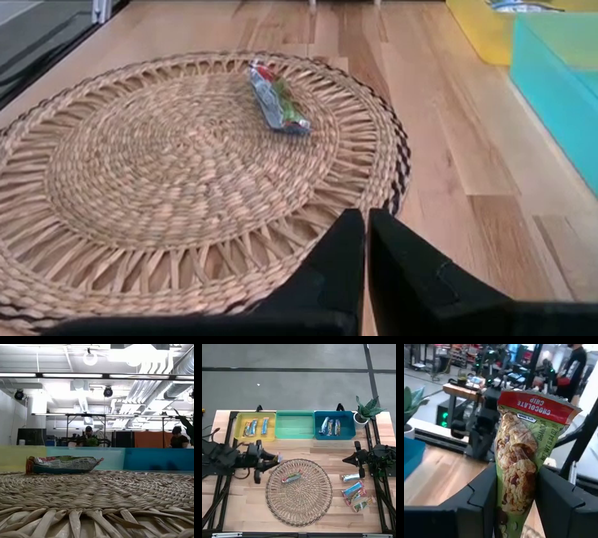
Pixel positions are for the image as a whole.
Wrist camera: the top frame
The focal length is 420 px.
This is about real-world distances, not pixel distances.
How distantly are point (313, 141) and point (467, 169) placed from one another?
134mm

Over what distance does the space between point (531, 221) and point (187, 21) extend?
561mm

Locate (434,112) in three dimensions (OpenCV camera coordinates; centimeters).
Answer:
(13.8, -5.6, 41.4)

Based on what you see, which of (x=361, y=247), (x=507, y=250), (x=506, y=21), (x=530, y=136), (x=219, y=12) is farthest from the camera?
(x=219, y=12)

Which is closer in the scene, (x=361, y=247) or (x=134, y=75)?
(x=361, y=247)

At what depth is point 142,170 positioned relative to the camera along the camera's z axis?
35.0 centimetres

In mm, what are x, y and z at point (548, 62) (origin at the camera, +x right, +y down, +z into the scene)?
(229, -97, 366)

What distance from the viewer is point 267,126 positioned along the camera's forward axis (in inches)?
15.56

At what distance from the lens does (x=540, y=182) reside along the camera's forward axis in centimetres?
32.6

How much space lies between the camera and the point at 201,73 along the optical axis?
487 mm

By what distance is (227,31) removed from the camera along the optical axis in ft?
2.00

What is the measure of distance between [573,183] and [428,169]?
0.12m

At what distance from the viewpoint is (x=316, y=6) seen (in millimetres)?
693

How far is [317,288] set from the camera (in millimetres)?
65

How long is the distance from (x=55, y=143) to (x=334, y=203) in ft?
0.85

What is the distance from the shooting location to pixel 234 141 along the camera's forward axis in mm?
379

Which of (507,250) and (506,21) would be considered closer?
(507,250)
